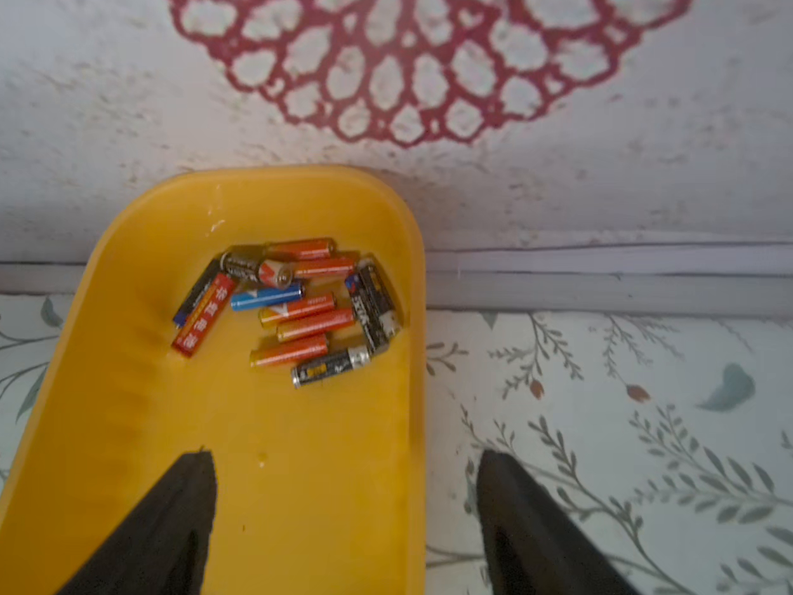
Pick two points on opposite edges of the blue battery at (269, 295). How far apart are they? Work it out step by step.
Physical span ~ 4.4 cm
Edges: (230, 302), (303, 291)
Span in pixels = sqrt((303 - 230)**2 + (302 - 291)**2) = 74 px
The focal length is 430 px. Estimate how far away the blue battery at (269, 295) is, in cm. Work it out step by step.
Distance = focal length * physical span / span in pixels = 430 * 4.4 / 74 = 25.6 cm
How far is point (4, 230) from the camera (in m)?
0.30
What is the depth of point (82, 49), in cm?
16.5
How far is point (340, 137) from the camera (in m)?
0.19
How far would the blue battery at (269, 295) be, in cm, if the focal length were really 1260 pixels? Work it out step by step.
Distance = focal length * physical span / span in pixels = 1260 * 4.4 / 74 = 74.9 cm
